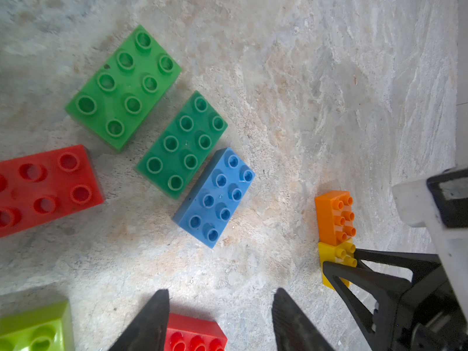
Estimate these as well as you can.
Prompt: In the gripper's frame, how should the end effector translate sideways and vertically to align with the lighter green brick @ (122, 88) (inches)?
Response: left 2.1 in and up 3.3 in

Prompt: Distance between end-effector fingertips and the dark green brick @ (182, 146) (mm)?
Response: 82 mm

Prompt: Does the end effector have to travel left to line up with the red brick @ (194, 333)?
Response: yes

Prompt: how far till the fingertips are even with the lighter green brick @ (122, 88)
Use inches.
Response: 2.2 in

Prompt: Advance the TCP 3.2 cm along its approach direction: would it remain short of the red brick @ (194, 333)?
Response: no

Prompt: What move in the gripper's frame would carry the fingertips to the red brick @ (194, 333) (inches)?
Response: left 0.7 in, down 2.3 in and forward 0.6 in

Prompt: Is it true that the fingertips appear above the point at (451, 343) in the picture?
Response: yes

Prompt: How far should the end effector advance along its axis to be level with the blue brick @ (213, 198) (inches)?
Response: 2.0 in

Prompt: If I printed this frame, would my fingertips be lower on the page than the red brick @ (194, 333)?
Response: no

